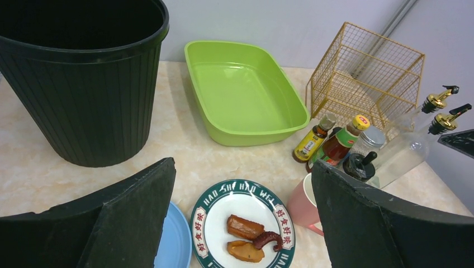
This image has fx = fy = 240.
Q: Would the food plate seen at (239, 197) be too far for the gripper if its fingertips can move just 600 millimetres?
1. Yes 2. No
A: 2
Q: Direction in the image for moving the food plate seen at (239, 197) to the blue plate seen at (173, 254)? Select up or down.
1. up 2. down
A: 2
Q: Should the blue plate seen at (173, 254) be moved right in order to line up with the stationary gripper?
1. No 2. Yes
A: 2
